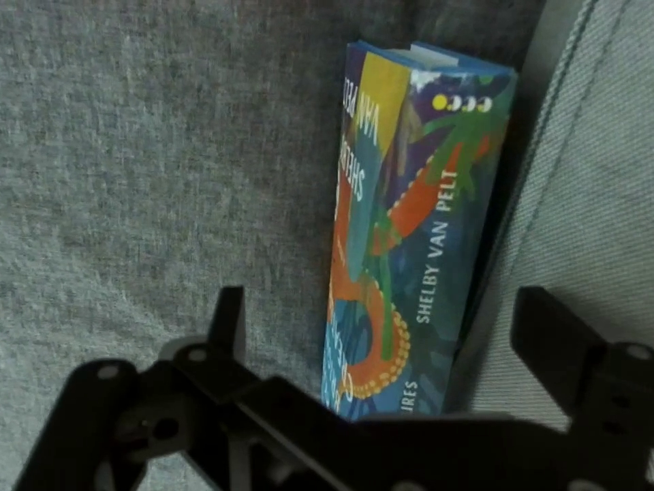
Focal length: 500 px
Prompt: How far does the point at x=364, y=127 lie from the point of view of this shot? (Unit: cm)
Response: 21.4 cm

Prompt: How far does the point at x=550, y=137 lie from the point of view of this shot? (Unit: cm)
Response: 15.4 cm

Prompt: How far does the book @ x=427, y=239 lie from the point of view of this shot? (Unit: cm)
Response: 17.1 cm

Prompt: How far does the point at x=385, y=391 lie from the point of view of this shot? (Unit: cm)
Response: 20.5 cm

